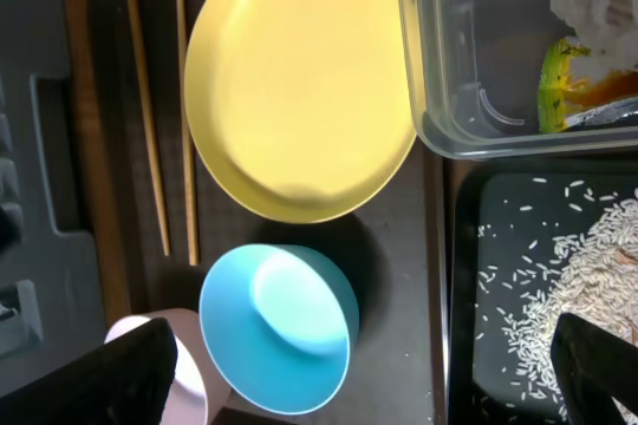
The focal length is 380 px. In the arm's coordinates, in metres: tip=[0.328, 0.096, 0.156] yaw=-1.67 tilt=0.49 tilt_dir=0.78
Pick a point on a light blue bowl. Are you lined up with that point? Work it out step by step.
Light blue bowl: at (279, 311)
Spot straight below the gripper: (453, 237)
Error right in the picture ≈ -0.136 m
Error up in the picture ≈ -0.072 m
Picture right, in the arm's axes = (cos(yaw), sin(yaw)) = (cos(-1.67), sin(-1.67)) = (-0.099, -0.995)
Picture up, in the arm's axes = (-sin(yaw), cos(yaw)) = (0.995, -0.099)
Move = error right × picture right + error up × picture up = -0.136 × (-0.099, -0.995) + (-0.072) × (0.995, -0.099) = (-0.058, 0.142) m
Target = tip + move = (0.328, 0.096) + (-0.058, 0.142) = (0.270, 0.238) m
Distance to move = √((-0.058)² + 0.142²) = 0.153 m
Lined up (within 0.02 m)? 0.153 ≥ 0.02, so no
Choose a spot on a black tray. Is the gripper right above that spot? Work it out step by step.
Black tray: at (481, 388)
Spot straight below the gripper: (453, 237)
Error right in the picture ≈ 0.021 m
Error up in the picture ≈ -0.103 m
Picture right, in the arm's axes = (cos(yaw), sin(yaw)) = (cos(-1.67), sin(-1.67)) = (-0.099, -0.995)
Picture up, in the arm's axes = (-sin(yaw), cos(yaw)) = (0.995, -0.099)
Move = error right × picture right + error up × picture up = 0.021 × (-0.099, -0.995) + (-0.103) × (0.995, -0.099) = (-0.105, -0.011) m
Target = tip + move = (0.328, 0.096) + (-0.105, -0.011) = (0.223, 0.085) m
Distance to move = √((-0.105)² + (-0.011)²) = 0.106 m
Lined up (within 0.02 m)? 0.106 ≥ 0.02, so no
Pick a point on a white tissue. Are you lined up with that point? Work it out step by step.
White tissue: at (625, 28)
Spot straight below the gripper: (453, 237)
Error right in the picture ≈ 0.074 m
Error up in the picture ≈ 0.104 m
Picture right, in the arm's axes = (cos(yaw), sin(yaw)) = (cos(-1.67), sin(-1.67)) = (-0.099, -0.995)
Picture up, in the arm's axes = (-sin(yaw), cos(yaw)) = (0.995, -0.099)
Move = error right × picture right + error up × picture up = 0.074 × (-0.099, -0.995) + 0.104 × (0.995, -0.099) = (0.096, -0.084) m
Target = tip + move = (0.328, 0.096) + (0.096, -0.084) = (0.424, 0.012) m
Distance to move = √(0.096² + (-0.084)²) = 0.128 m
Lined up (within 0.02 m)? 0.128 ≥ 0.02, so no
